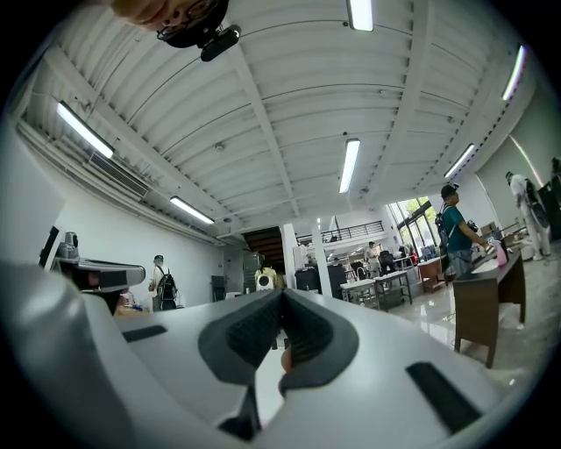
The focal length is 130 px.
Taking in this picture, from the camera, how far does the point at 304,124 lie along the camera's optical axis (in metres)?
1.495

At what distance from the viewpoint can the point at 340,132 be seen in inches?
64.08

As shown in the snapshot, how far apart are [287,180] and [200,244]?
141.68 inches

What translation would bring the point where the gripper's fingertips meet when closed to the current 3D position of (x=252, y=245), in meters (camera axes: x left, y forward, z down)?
(1.107, 4.532, 0.727)

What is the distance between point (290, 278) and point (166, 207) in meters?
3.721

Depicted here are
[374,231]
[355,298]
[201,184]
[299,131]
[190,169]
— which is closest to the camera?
[299,131]

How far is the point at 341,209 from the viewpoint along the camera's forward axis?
353.5 centimetres

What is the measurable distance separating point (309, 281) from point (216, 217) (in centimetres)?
304.3

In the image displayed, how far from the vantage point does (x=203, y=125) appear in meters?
1.296

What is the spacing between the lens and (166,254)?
8.825 feet

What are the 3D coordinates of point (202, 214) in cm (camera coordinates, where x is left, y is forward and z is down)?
(176.9, 259.0, -21.3)

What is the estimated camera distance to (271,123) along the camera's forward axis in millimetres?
1450

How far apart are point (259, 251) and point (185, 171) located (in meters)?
3.460

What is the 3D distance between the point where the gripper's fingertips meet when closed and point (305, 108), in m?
1.906

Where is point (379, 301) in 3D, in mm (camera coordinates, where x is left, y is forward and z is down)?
(-2150, 2362, 1742)

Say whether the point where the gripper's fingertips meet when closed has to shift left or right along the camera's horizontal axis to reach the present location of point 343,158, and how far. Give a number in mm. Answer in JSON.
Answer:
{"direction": "right", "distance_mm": 1057}

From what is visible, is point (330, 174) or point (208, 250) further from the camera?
point (208, 250)

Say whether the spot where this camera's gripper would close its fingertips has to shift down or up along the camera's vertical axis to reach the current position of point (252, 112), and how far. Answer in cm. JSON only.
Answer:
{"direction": "up", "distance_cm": 138.9}

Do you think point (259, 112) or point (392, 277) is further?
point (392, 277)

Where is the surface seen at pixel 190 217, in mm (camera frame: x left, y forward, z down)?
(2564, 3198, -198)

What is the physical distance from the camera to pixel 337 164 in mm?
2236

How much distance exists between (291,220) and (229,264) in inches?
121.69

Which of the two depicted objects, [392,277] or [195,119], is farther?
[392,277]

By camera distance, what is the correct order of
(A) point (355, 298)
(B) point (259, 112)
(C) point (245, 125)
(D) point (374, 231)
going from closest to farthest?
(B) point (259, 112) < (C) point (245, 125) < (A) point (355, 298) < (D) point (374, 231)

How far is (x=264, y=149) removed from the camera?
181.9cm

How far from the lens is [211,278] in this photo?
3.955 metres

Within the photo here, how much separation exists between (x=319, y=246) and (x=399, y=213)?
4.983 metres
